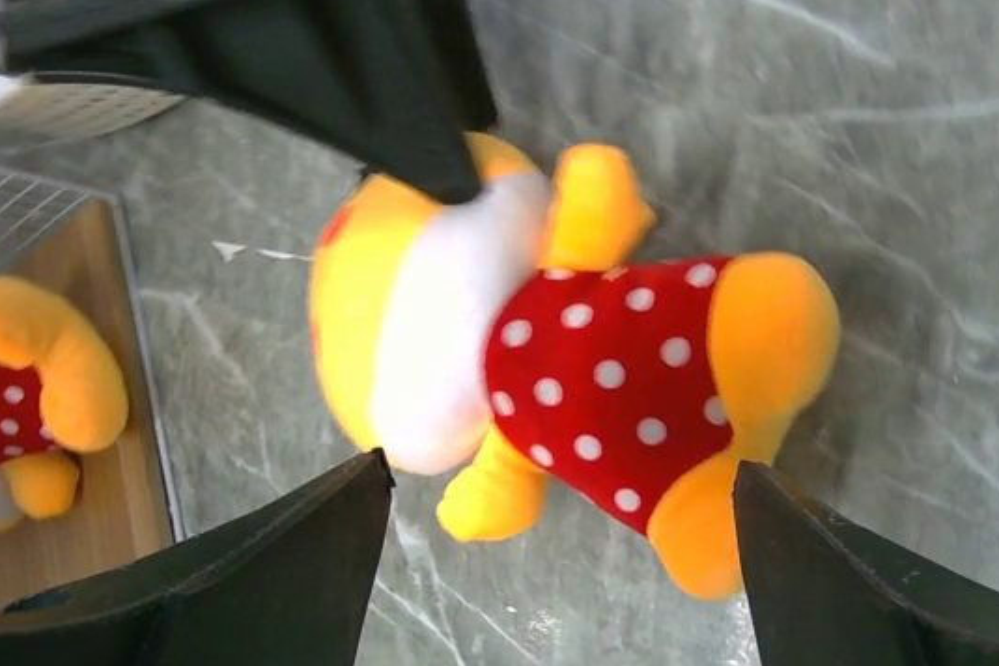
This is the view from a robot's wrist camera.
camera to the wooden board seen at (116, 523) distance pls -> 39.9 cm
The wooden board left of the gripper? Reply YES or NO. -> YES
